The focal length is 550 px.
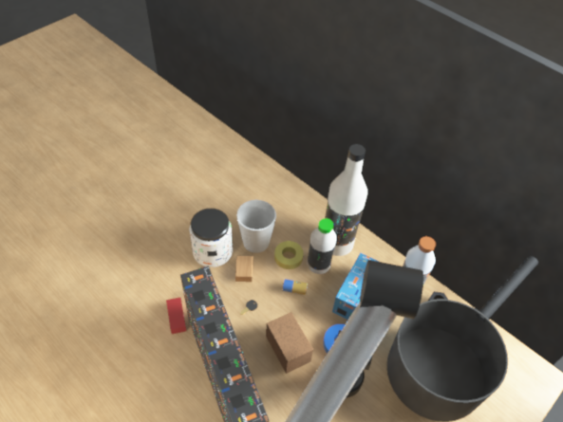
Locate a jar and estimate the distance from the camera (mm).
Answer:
(211, 237), 1119 mm

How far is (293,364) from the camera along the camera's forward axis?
104.1cm

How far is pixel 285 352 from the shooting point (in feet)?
3.361

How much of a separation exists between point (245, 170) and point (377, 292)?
83.8 centimetres

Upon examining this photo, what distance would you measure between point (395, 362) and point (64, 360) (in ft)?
2.078

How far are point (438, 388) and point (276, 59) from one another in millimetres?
1029

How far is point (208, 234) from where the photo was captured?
1122 millimetres

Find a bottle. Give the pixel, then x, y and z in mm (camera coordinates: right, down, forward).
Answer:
(347,201), at (132, -19, 1089)

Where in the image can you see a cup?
(256, 219)

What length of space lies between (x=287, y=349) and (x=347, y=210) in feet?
0.987

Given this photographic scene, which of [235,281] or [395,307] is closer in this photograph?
[395,307]

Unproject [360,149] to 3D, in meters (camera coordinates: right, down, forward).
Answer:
(0.148, -0.116, 1.027)

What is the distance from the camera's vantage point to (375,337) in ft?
1.992

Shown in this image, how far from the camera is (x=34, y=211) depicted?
127.8 centimetres

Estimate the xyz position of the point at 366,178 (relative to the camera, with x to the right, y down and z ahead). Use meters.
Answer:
(0.256, -0.096, 1.636)

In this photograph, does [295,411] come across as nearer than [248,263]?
Yes

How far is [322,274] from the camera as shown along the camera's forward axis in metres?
1.205

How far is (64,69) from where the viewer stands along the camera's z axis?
1.601 m

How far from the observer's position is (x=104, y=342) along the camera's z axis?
1.083 m
